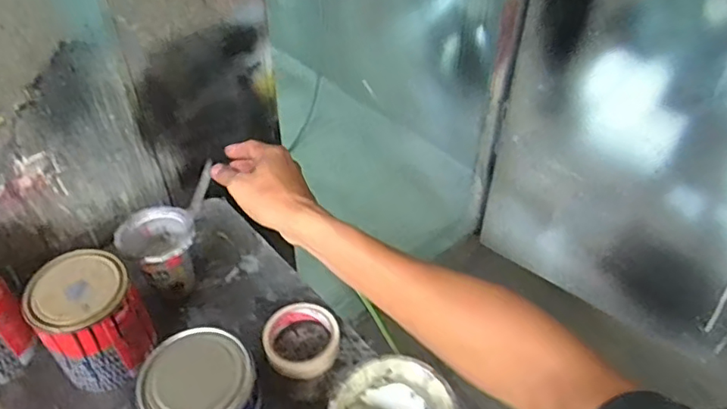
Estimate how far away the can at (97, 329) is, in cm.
63.8
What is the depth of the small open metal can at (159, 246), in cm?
72.8
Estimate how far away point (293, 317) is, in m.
0.67
